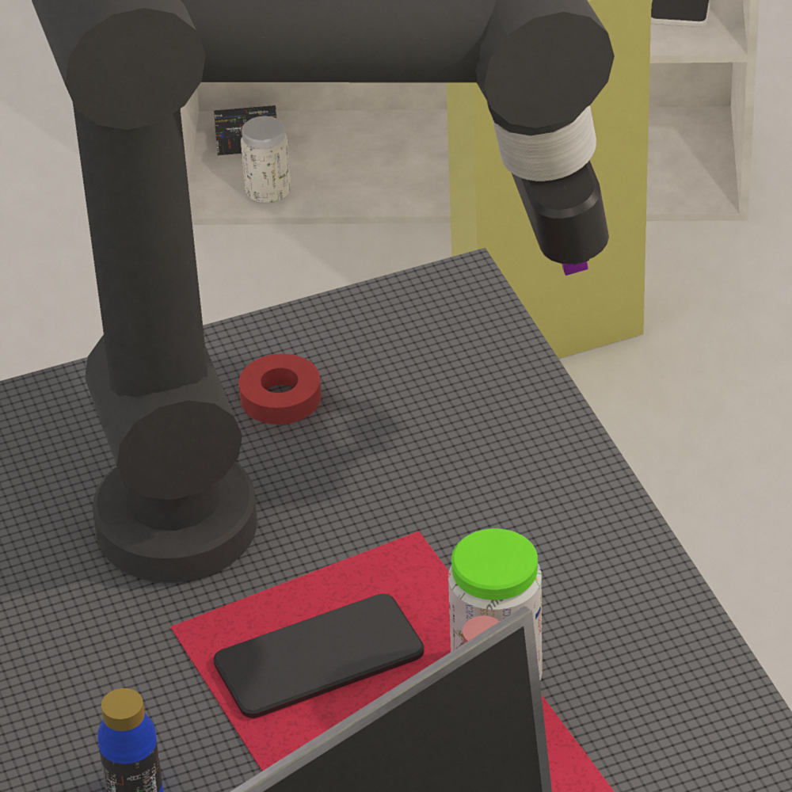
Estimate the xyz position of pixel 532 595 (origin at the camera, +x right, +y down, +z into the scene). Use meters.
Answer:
(0.101, 0.147, 2.234)

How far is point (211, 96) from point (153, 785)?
2177mm

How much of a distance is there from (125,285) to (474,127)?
1.399 meters

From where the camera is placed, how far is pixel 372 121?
426.4 cm

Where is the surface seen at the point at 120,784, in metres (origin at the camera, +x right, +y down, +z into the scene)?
(-0.201, 0.283, 2.210)

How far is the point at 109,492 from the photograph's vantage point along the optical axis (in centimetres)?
244.5

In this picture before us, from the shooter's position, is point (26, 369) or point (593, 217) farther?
point (26, 369)

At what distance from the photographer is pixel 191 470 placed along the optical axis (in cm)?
235.0

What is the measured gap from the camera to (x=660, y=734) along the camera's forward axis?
2.276 m

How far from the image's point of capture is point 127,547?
2.399 metres

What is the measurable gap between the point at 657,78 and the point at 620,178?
541 mm

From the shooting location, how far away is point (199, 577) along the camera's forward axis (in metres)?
2.411

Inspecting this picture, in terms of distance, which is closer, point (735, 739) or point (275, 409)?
point (735, 739)

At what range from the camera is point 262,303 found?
3.993m

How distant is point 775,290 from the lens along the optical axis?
3.975 m

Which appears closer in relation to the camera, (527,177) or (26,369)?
(527,177)

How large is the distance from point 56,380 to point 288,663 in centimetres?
40.6

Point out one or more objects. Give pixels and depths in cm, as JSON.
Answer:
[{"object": "bottle", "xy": [128, 744], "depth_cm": 218.4}]
